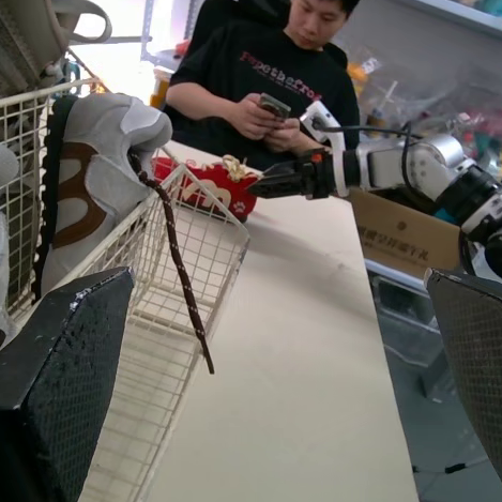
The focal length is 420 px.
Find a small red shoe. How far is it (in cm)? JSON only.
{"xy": [226, 177], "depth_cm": 54.6}
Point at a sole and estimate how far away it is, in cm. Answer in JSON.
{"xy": [62, 107], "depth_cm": 25.0}
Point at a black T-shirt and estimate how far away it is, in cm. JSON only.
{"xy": [247, 57], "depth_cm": 117.5}
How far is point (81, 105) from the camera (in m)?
0.251
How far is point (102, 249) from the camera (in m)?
0.201
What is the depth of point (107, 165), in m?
0.239
